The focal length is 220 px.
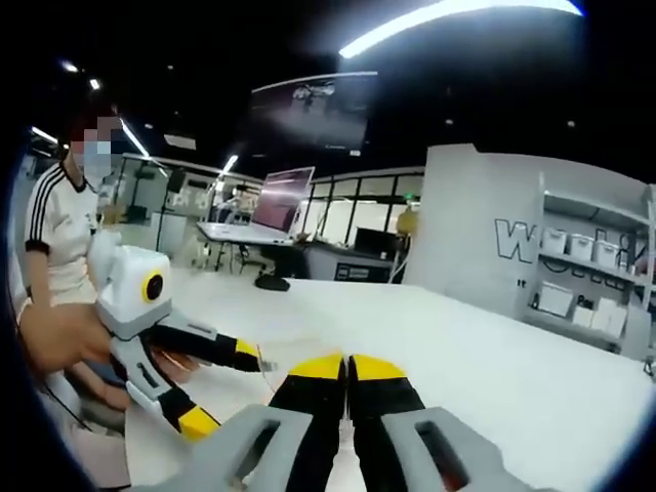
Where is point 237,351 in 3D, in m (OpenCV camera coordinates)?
(-0.101, 0.094, 0.183)

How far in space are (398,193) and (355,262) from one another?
202.3 centimetres

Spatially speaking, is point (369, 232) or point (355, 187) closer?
point (369, 232)

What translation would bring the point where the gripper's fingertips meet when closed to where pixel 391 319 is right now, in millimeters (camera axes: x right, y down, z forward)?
(121, 111, 418)

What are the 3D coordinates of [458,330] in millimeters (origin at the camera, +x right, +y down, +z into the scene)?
(332, 211, 525)

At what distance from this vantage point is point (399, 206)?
379.4cm

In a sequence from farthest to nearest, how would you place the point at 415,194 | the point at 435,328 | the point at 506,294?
1. the point at 415,194
2. the point at 506,294
3. the point at 435,328

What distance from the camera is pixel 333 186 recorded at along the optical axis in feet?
16.589

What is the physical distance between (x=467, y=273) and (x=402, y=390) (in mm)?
2743

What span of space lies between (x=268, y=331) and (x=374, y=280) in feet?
7.997

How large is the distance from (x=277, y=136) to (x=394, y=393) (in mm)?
817

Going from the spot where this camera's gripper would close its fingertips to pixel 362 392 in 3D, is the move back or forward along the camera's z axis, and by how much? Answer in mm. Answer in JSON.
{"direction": "back", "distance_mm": 56}

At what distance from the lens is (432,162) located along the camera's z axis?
270.6 centimetres

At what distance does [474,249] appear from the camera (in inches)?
90.98

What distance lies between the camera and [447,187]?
2558 millimetres

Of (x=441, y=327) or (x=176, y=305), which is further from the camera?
(x=441, y=327)

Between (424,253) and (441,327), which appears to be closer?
(441,327)

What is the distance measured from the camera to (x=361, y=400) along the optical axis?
0.218 ft

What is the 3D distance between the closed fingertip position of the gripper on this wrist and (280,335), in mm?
250

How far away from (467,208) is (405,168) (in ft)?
5.459

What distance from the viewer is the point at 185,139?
320.9 cm

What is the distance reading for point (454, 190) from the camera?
2.494 m

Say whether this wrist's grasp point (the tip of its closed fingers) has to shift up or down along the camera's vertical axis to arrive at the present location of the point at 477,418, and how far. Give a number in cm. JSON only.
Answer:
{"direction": "down", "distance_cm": 15.1}

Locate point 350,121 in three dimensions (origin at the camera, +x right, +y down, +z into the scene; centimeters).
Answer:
(3.0, -41.0, 57.8)

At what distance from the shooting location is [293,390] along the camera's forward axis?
70mm

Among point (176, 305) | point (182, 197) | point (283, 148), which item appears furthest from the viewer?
point (182, 197)

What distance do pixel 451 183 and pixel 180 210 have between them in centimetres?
538.0
